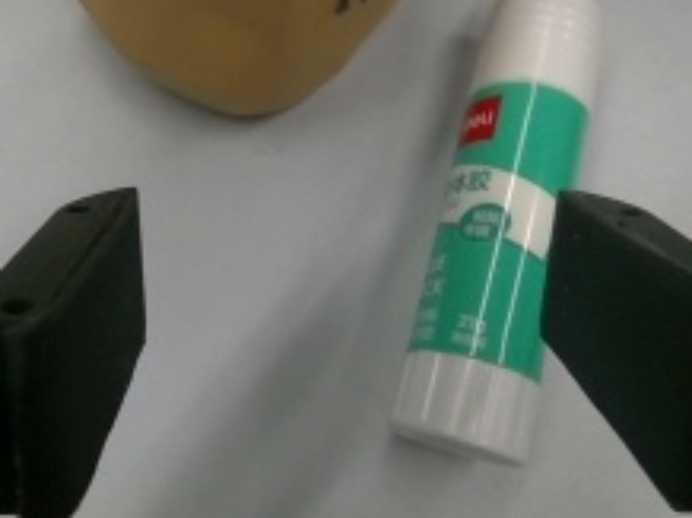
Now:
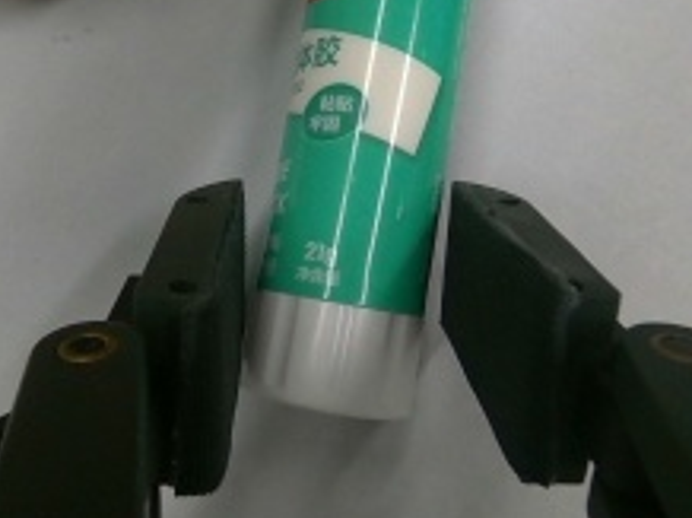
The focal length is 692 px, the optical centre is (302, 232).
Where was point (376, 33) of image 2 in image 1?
[514, 171]
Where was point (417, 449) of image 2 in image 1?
[516, 512]
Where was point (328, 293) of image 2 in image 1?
[474, 353]
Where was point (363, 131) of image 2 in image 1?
[505, 238]
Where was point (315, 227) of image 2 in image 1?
[466, 304]
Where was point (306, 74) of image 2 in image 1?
[461, 195]
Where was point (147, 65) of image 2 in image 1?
[322, 179]
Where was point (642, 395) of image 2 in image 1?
on the gripper
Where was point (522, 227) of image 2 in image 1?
on the gripper
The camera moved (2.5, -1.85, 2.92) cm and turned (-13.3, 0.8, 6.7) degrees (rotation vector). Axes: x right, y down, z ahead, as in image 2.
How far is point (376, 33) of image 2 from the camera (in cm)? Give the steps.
Match in image 1: (514, 171)
Lens distortion: small
Corrected for the turn = (514, 171) rotated by (13.3, -0.8, -6.7) degrees = (496, -22)
Shift in x = 496 - 376 = 120 px
Pixels from centre = 496 - 302 = 194 px
Depth = (focal length × move right - pixels from centre × move ahead) / shift = (692 × 2.5 - 194 × 2.92) / 120 = (1730 - 566.48) / 120 = 1163.52 / 120 = 9.7 cm
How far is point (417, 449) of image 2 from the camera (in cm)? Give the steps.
Match in image 1: (516, 512)
Lens distortion: small
Corrected for the turn = (516, 512) rotated by (13.3, -0.8, -6.7) degrees = (514, 314)
Shift in y = 314 - 449 = -135 px
Pixels from centre = 314 - 232 = 82 px
Depth = (focal length × move down - pixels from centre × move ahead) / shift = (692 × (-1.85) - 82 × 2.92) / (-135) = (-1280.2 - 239.44) / (-135) = -1519.64 / (-135) = 11.3 cm
